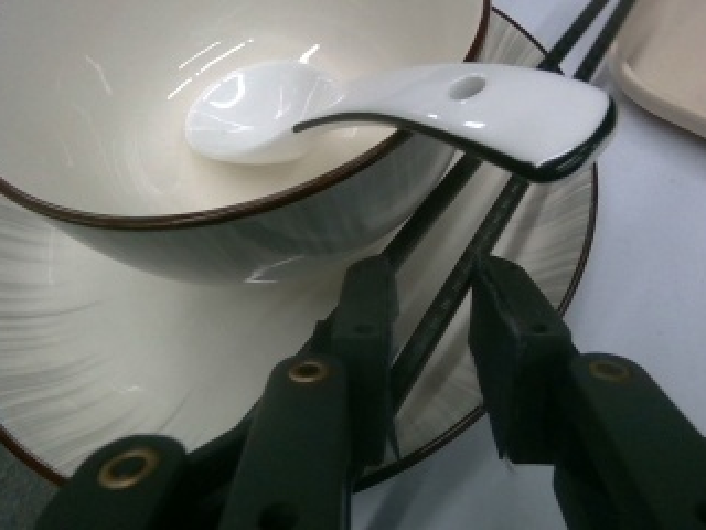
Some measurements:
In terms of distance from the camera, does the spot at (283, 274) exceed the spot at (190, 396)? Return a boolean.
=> False
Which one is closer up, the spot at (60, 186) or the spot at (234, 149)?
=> spot at (60, 186)
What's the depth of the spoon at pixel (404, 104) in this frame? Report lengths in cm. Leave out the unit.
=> 7.6
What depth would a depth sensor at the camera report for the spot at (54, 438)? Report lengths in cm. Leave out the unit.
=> 11.8
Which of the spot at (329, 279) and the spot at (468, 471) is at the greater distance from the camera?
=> spot at (329, 279)
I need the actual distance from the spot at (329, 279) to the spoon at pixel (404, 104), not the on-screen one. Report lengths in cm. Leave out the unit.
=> 7.8
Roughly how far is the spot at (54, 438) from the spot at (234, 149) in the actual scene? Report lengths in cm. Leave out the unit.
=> 8.6
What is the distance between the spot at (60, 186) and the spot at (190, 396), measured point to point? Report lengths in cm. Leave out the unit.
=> 6.3
